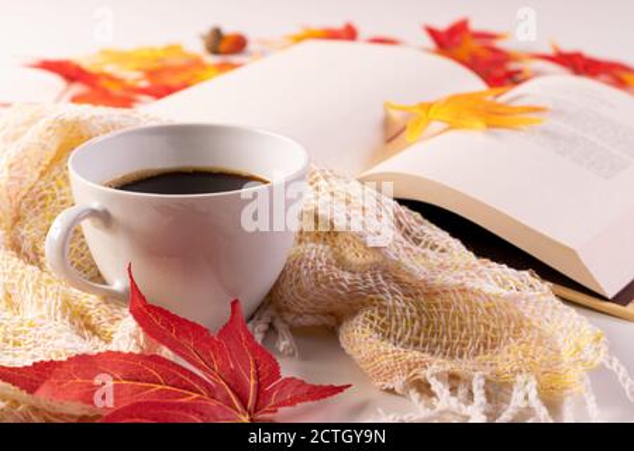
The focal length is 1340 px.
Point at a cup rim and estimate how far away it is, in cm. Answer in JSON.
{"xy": [190, 126], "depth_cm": 56.8}
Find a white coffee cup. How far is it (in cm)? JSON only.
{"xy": [182, 226], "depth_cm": 51.1}
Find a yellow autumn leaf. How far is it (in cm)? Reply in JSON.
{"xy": [467, 113], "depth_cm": 68.9}
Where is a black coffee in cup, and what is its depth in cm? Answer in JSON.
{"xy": [185, 181], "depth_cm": 56.0}
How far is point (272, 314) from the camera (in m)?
0.560
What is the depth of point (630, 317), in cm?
57.0
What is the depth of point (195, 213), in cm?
50.9
